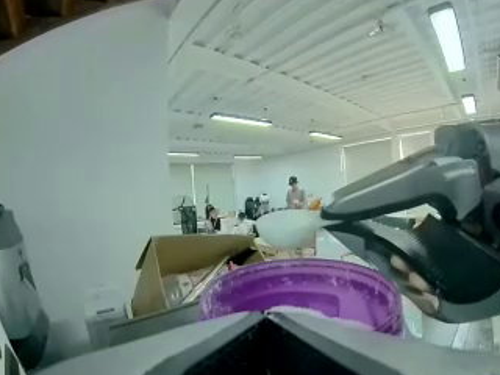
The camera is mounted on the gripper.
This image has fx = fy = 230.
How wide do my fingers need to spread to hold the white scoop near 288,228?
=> 1.8 inches
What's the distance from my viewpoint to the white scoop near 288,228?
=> 6.7 inches
